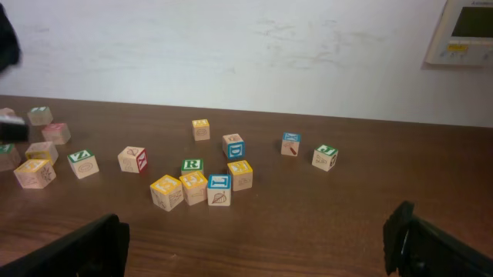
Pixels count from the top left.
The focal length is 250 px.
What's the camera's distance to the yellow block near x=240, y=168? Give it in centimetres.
Approx. 36.9 centimeters.

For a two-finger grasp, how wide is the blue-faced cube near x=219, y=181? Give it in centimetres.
Approx. 3.0 centimeters.

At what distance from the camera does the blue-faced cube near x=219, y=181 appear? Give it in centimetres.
Approx. 34.0 centimeters.

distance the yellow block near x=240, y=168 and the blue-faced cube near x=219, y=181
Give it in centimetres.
Approx. 4.3 centimeters.

